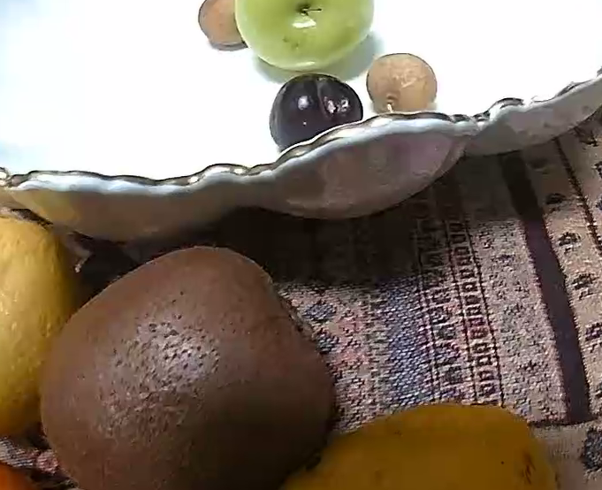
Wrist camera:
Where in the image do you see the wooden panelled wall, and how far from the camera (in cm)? I can't spot any wooden panelled wall.
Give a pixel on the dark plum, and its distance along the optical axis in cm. (315, 108), 15 centimeters
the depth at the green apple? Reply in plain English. The green apple sits 17 centimeters from the camera.
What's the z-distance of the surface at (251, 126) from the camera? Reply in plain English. The surface at (251, 126) appears at a camera distance of 19 centimeters.
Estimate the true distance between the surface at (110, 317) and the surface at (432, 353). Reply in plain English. Measured point to point, the surface at (110, 317) and the surface at (432, 353) are 8 centimeters apart.
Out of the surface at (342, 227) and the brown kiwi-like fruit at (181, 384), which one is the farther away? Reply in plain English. Comparing how far the surface at (342, 227) and the brown kiwi-like fruit at (181, 384) are from the camera, the farther is the surface at (342, 227).
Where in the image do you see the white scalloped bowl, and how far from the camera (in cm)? (75, 35), 23 centimeters
